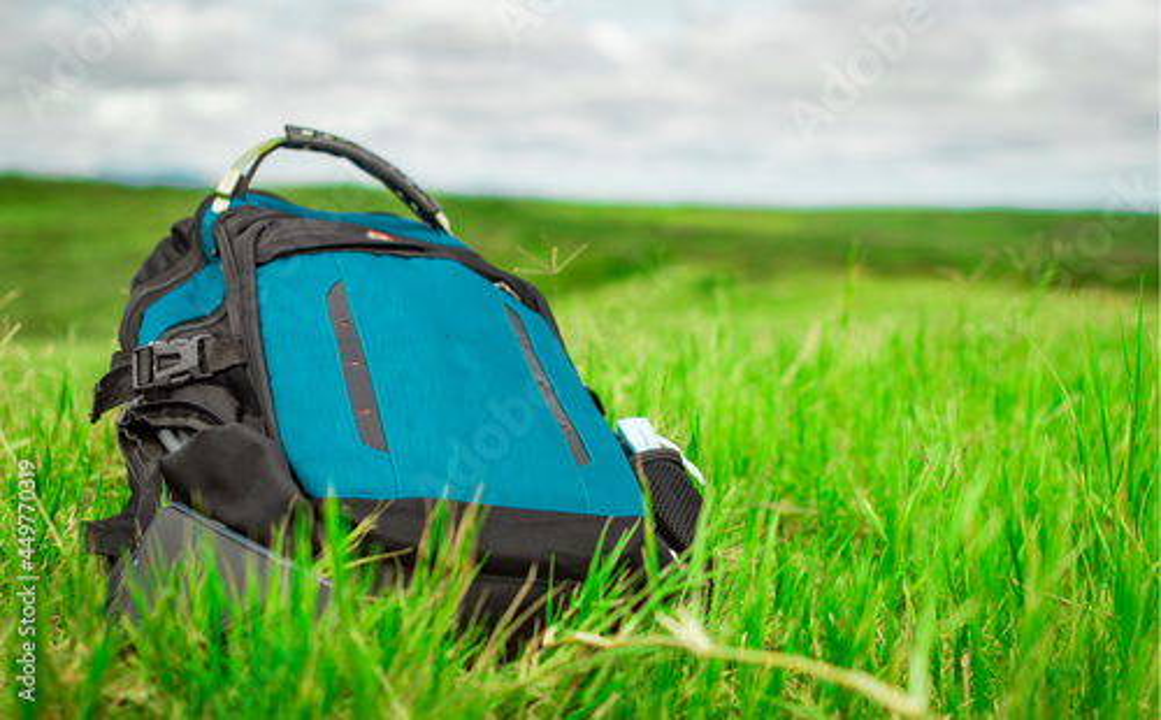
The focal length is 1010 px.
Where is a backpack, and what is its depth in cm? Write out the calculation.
Position in the image: (375, 391)
Edge pixels: (133, 298), (695, 516)
Apparent size = √((695 - 133)² + (516 - 298)²) = 603 px
Physical size ≈ 43.0 cm
Depth = focal length × physical size / apparent size = 1010 × 43.0 / 603 = 72.0 cm
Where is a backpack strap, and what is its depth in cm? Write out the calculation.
Position in the image: (163, 368)
Edge pixels: (94, 391), (242, 342)
Apparent size = √((242 - 94)² + (391 - 342)²) = 156 px
Physical size ≈ 11.3 cm
Depth = focal length × physical size / apparent size = 1010 × 11.3 / 156 = 73.2 cm
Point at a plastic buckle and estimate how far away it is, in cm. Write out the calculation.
Position in the image: (168, 363)
Edge pixels: (133, 375), (203, 351)
Apparent size = √((203 - 133)² + (375 - 351)²) = 74 px
Physical size ≈ 5.3 cm
Depth = focal length × physical size / apparent size = 1010 × 5.3 / 74 = 72.3 cm
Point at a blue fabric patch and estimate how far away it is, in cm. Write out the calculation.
Position in the image: (430, 389)
Edge pixels: (258, 305), (639, 495)
Apparent size = √((639 - 258)² + (495 - 305)²) = 426 px
Physical size ≈ 29.8 cm
Depth = focal length × physical size / apparent size = 1010 × 29.8 / 426 = 70.7 cm
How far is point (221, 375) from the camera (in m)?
0.741
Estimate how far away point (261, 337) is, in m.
0.728
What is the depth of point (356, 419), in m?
0.677
